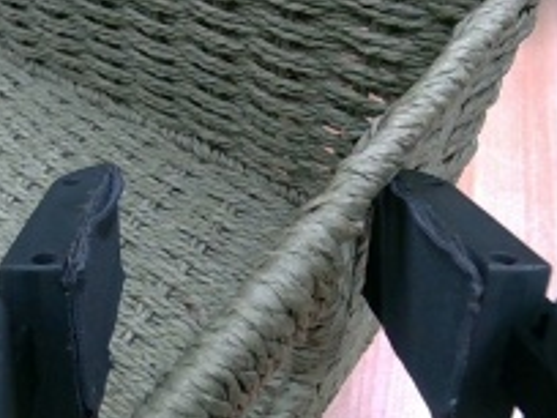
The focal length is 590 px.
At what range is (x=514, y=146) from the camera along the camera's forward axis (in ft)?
0.812

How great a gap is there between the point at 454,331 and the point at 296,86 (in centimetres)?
13.3

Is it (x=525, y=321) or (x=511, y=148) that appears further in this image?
(x=511, y=148)

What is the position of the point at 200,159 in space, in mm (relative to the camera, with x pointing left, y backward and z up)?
(32, -235, 19)

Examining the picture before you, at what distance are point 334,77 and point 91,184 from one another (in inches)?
4.45

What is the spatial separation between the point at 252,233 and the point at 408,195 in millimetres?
123

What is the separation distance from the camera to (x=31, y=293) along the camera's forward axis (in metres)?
0.074

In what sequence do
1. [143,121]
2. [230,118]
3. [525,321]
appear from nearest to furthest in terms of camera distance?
[525,321] < [230,118] < [143,121]

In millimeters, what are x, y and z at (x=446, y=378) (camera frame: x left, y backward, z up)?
(-23, -86, -24)

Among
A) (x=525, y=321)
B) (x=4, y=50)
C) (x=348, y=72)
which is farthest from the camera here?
(x=4, y=50)

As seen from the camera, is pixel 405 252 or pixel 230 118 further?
pixel 230 118

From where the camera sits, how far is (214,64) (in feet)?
0.707

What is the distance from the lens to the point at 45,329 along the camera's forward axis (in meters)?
0.075

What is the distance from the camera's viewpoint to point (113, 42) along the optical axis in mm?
235

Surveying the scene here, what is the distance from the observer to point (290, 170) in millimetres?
223

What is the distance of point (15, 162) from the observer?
228 mm

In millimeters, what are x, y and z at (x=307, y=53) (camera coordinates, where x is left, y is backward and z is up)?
(-8, -192, 49)

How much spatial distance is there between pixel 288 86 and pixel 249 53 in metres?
0.017

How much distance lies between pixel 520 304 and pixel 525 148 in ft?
0.599

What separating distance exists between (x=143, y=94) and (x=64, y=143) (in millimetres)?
38

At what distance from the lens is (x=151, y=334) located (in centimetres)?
18.8

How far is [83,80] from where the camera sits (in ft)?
0.832
